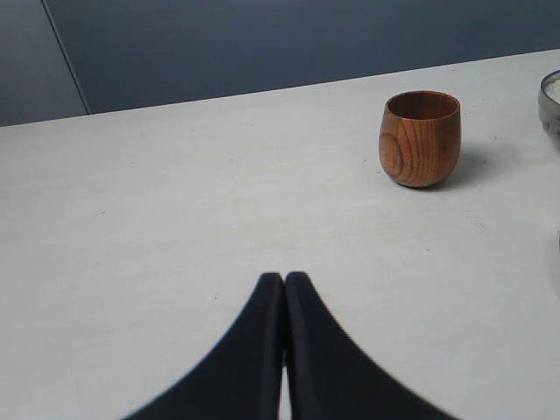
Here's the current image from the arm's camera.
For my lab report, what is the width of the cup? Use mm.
78 mm
